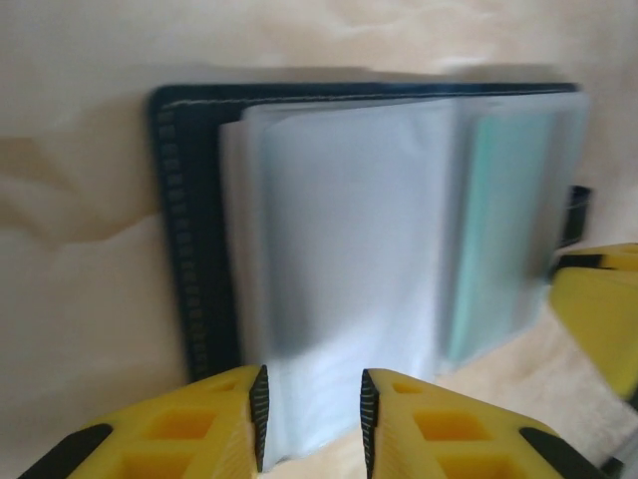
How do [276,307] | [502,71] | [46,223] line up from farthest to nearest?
[502,71]
[276,307]
[46,223]

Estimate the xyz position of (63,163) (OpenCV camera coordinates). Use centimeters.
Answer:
(-4.5, -1.4, 7.0)

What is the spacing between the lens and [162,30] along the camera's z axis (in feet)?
0.24

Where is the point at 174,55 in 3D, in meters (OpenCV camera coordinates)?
(-0.026, -0.036, 0.075)

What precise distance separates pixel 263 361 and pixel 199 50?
0.229 feet

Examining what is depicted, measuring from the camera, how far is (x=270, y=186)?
0.268ft

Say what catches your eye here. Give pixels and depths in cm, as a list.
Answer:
- teal-green credit card (503, 230): 13.1 cm

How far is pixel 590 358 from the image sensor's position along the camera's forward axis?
0.12m

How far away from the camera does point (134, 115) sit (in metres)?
0.07

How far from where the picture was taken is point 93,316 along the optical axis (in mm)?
79

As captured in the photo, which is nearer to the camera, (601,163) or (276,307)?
(276,307)

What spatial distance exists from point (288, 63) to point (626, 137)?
0.654ft

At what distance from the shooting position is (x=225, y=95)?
0.08m

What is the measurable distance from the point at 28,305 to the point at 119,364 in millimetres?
22

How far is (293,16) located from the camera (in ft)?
0.28

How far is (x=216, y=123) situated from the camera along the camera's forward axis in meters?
0.08

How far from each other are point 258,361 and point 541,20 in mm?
146

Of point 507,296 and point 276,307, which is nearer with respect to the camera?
point 276,307
